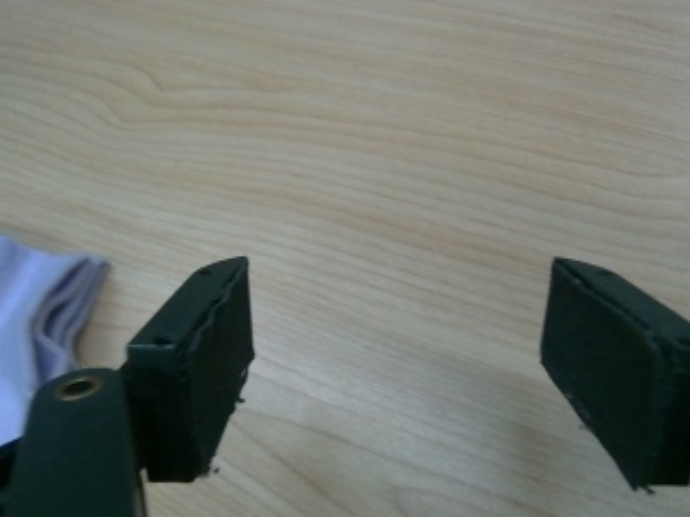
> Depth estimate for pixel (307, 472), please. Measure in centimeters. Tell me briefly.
Pixel (307, 472) is at a depth of 12.1 centimeters.
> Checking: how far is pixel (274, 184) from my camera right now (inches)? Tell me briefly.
The range from the camera to pixel (274, 184) is 7.1 inches.
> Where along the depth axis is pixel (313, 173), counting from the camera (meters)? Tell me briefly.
The range from the camera to pixel (313, 173) is 0.181 meters.
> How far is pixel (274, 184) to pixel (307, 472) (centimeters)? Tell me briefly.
A straight line from pixel (274, 184) to pixel (307, 472) would be 10.4 centimeters long.
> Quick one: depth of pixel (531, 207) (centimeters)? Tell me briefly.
In camera coordinates, pixel (531, 207) has a depth of 15.7 centimeters.
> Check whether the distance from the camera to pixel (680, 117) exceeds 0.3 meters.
No.
